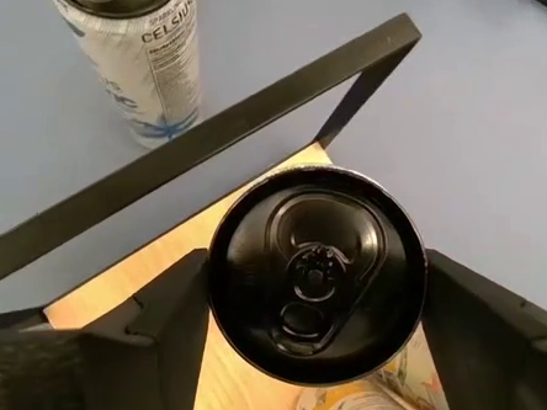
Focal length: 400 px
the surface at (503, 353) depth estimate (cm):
7
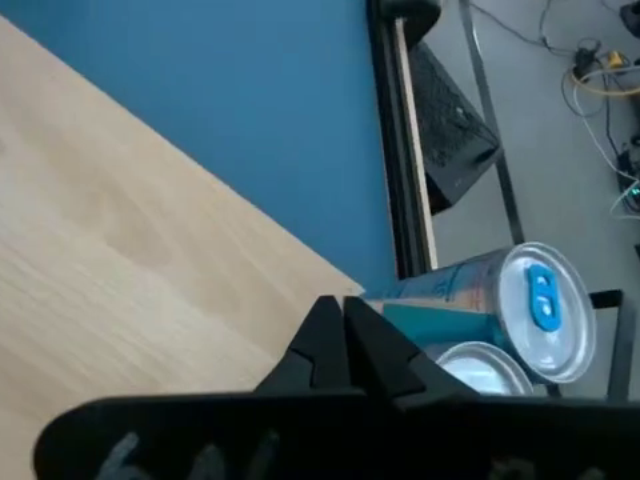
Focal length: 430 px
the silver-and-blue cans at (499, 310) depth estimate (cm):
15
